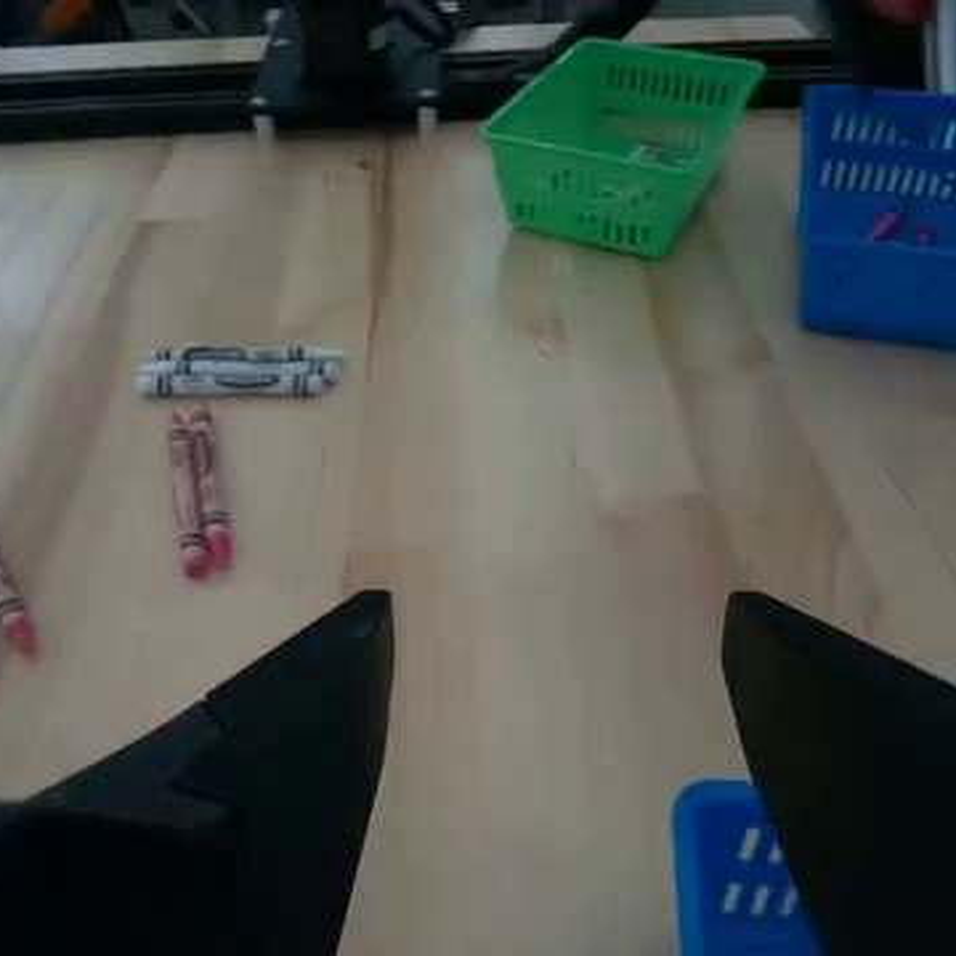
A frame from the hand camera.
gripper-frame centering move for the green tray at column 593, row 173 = 3.6 centimetres to the right; 5.5 centimetres up.
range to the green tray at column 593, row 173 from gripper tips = 36.1 centimetres.
